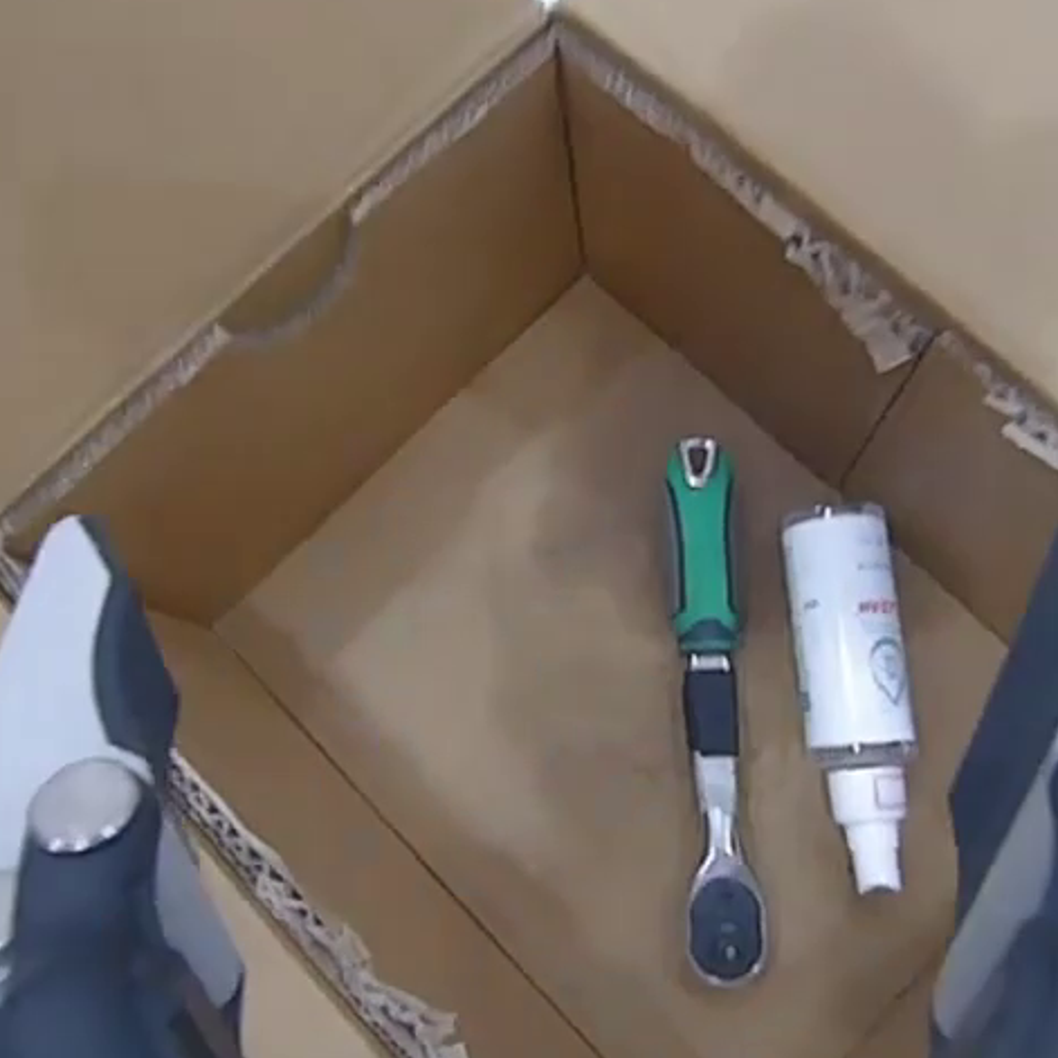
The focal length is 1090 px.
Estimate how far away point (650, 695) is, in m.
0.42
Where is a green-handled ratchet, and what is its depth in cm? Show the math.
Location: (706, 708)
Endpoints: (703, 436), (731, 985)
Apparent size = √((731 − 703)² + (985 − 436)²) = 550 px
Actual size ≈ 19.4 cm
Depth = focal length × actual size ÷ apparent size = 1090 × 19.4 ÷ 550 = 38.4 cm
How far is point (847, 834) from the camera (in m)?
0.38
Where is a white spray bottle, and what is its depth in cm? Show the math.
Location: (850, 661)
Endpoints: (832, 506), (880, 896)
Apparent size = √((880 − 832)² + (896 − 506)²) = 393 px
Actual size ≈ 13.4 cm
Depth = focal length × actual size ÷ apparent size = 1090 × 13.4 ÷ 393 = 37.2 cm
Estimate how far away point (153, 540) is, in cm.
35.5
